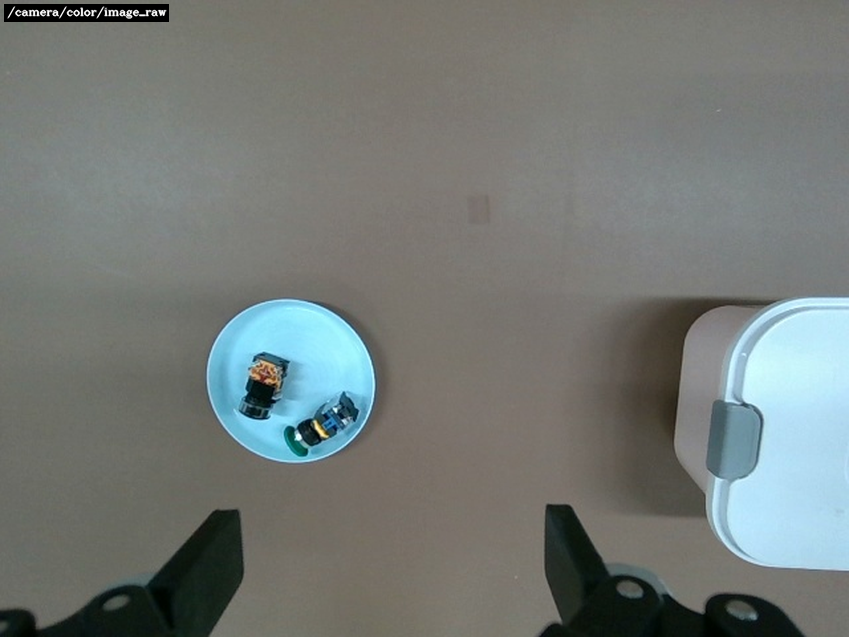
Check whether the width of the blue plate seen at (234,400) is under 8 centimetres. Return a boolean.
False
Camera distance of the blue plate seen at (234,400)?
58.1 centimetres
